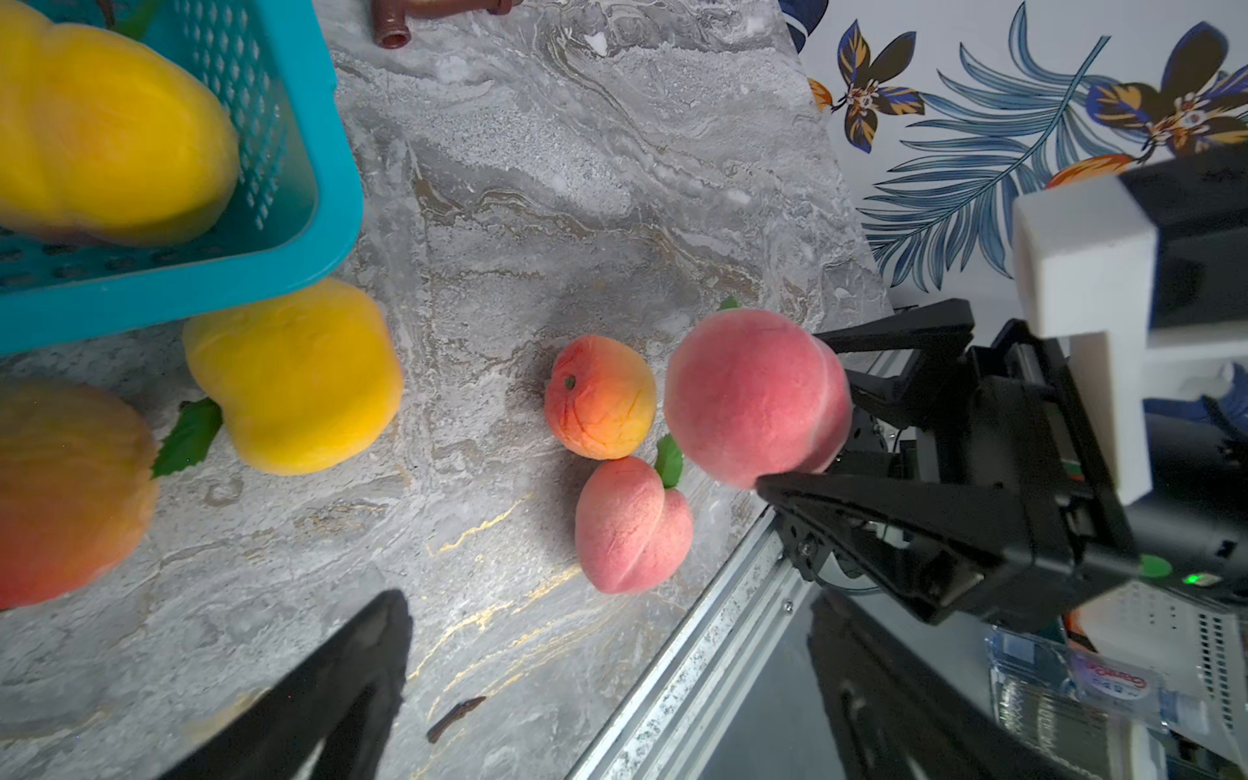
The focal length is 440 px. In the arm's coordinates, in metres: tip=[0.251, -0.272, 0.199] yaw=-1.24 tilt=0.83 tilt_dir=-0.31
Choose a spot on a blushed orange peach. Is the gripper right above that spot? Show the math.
Blushed orange peach: pixel (600, 391)
Going straight down, the gripper lands at: (436, 511)
Error right in the picture ≈ 0.071 m
Error up in the picture ≈ 0.063 m
Picture right, in the arm's axes = (cos(yaw), sin(yaw)) = (cos(-1.24), sin(-1.24)) = (0.325, -0.946)
Picture up, in the arm's axes = (-sin(yaw), cos(yaw)) = (0.946, 0.325)
Move = error right * picture right + error up * picture up = 0.071 * (0.325, -0.946) + 0.063 * (0.946, 0.325) = (0.083, -0.047) m
Target = tip + move = (0.251, -0.272) + (0.083, -0.047) = (0.334, -0.319) m
Length of the move = sqrt(0.083^2 + (-0.047)^2) = 0.095 m
Lined up (within 0.02 m)? 0.095 >= 0.02, so no
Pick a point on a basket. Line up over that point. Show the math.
Basket: pixel (249, 47)
Going straight down, the gripper lands at: (436, 511)
Error right in the picture ≈ -0.091 m
Error up in the picture ≈ 0.167 m
Picture right, in the arm's axes = (cos(yaw), sin(yaw)) = (cos(-1.24), sin(-1.24)) = (0.325, -0.946)
Picture up, in the arm's axes = (-sin(yaw), cos(yaw)) = (0.946, 0.325)
Move = error right * picture right + error up * picture up = -0.091 * (0.325, -0.946) + 0.167 * (0.946, 0.325) = (0.128, 0.140) m
Target = tip + move = (0.251, -0.272) + (0.128, 0.140) = (0.379, -0.132) m
Length of the move = sqrt(0.128^2 + 0.140^2) = 0.190 m
Lined up before moving (within 0.02 m)? 0.190 >= 0.02, so no
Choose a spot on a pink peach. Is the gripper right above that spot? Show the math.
Pink peach: pixel (634, 521)
Going straight down, the gripper lands at: (436, 511)
Error right in the picture ≈ 0.095 m
Error up in the picture ≈ -0.005 m
Picture right, in the arm's axes = (cos(yaw), sin(yaw)) = (cos(-1.24), sin(-1.24)) = (0.325, -0.946)
Picture up, in the arm's axes = (-sin(yaw), cos(yaw)) = (0.946, 0.325)
Move = error right * picture right + error up * picture up = 0.095 * (0.325, -0.946) + (-0.005) * (0.946, 0.325) = (0.026, -0.091) m
Target = tip + move = (0.251, -0.272) + (0.026, -0.091) = (0.277, -0.363) m
Length of the move = sqrt(0.026^2 + (-0.091)^2) = 0.095 m
Lined up (within 0.02 m)? 0.095 >= 0.02, so no
